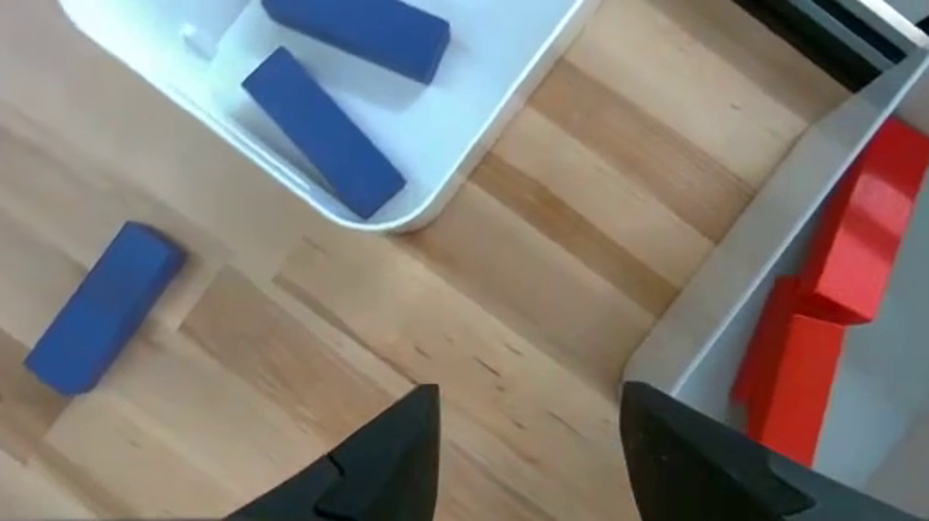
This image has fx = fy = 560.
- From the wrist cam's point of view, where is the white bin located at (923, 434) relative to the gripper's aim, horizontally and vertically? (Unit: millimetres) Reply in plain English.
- Move the gripper 196 mm right and 90 mm down.
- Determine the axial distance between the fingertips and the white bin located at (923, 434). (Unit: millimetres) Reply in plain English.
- Still 126 mm.
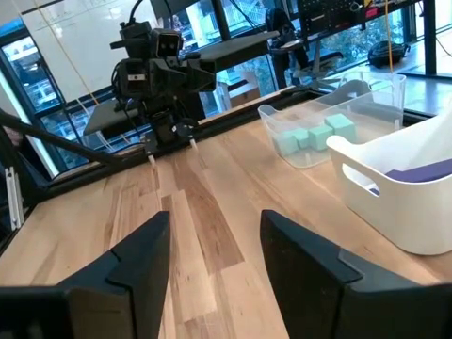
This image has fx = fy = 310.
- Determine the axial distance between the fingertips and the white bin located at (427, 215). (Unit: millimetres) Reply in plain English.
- Still 117 mm.
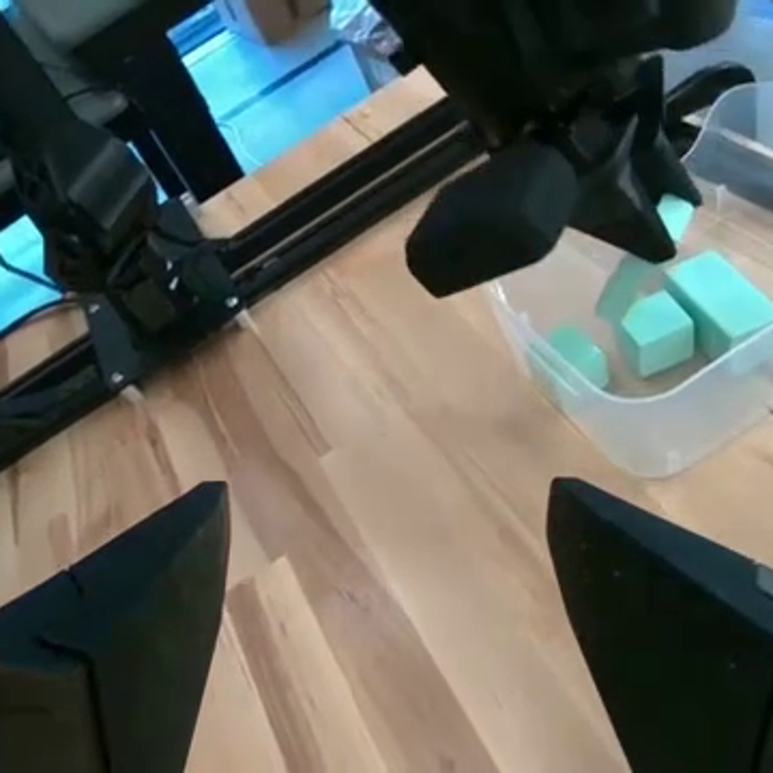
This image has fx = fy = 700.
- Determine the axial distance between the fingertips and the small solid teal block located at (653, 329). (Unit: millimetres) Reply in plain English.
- Still 254 mm.
